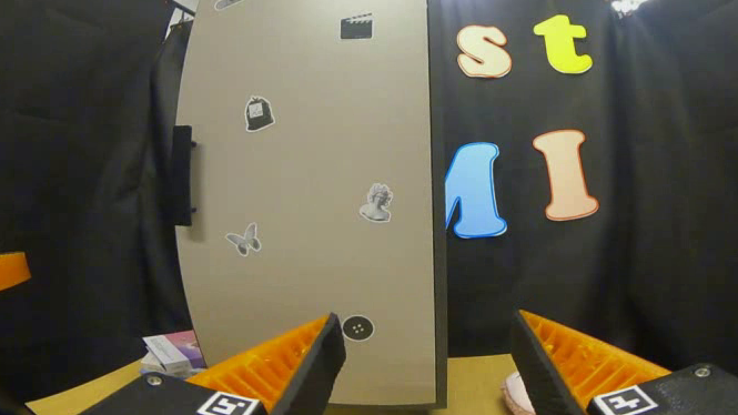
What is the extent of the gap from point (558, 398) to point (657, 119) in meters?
1.09

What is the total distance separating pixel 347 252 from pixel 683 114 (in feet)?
3.17

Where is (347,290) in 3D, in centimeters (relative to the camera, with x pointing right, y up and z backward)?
(-2.6, -10.8, -39.9)

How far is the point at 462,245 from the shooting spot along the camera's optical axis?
0.96 metres

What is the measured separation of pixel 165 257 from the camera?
3.032ft

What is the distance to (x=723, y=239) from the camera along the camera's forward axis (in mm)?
529

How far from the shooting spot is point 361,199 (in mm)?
392

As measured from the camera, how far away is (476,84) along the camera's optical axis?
1.00 m

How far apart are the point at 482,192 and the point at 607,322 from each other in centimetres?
61.5

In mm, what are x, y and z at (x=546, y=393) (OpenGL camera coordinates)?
(55, -74, -94)

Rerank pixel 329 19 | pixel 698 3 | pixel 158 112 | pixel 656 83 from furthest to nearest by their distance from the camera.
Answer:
1. pixel 158 112
2. pixel 656 83
3. pixel 698 3
4. pixel 329 19

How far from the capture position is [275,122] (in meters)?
0.39

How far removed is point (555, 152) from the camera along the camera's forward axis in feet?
3.04

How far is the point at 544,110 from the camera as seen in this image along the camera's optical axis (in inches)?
37.35

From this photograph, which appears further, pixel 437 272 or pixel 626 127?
pixel 626 127

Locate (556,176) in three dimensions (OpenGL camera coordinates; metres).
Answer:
(0.540, 0.089, -0.921)

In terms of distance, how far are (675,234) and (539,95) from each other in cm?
63.6

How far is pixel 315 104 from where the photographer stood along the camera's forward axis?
382mm

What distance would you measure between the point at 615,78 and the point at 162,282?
161.9 centimetres

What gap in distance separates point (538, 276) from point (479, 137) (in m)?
0.50

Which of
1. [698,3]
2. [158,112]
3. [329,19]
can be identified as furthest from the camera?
[158,112]

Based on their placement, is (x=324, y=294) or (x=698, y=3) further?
(x=698, y=3)

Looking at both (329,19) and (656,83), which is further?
(656,83)
